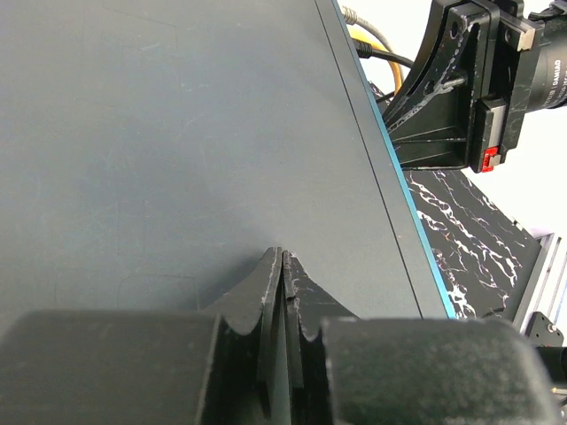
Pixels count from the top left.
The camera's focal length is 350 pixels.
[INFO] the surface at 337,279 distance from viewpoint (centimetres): 16.1
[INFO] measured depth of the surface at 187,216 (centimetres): 15.1
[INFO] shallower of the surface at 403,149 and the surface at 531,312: surface at 403,149
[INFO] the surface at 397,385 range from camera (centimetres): 3.1
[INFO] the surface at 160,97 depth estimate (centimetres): 17.2
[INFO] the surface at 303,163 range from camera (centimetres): 18.4
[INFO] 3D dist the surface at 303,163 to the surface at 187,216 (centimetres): 6.8
